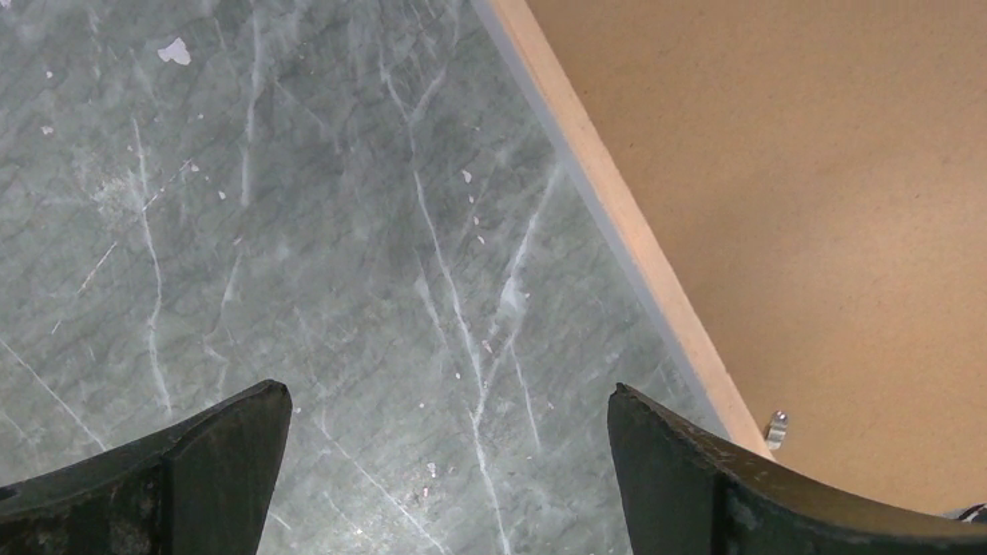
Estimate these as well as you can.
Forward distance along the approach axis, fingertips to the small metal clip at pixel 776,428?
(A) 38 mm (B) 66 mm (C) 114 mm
B
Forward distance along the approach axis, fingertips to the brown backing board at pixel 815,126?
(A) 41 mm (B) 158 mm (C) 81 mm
B
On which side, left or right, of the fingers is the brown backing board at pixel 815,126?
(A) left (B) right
B
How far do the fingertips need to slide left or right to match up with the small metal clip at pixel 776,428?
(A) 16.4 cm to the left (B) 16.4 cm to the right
B
